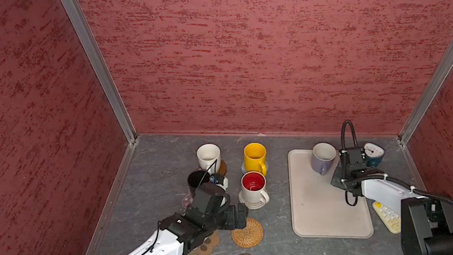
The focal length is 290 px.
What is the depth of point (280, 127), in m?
1.244
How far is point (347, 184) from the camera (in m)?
0.772
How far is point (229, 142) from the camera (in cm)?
122.5
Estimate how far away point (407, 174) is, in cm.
113.3
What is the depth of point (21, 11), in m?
0.690
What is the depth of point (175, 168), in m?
1.131
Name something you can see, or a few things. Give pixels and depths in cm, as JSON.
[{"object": "white mug with handle", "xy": [208, 155], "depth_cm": 107.0}, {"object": "multicolour woven round coaster", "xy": [259, 205], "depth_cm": 101.9}, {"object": "black mug", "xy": [196, 177], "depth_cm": 97.8}, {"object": "yellow mug", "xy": [255, 153], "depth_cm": 108.2}, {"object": "red interior mug", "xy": [253, 183], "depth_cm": 103.7}, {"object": "beige tray", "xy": [316, 211], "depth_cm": 100.8}]
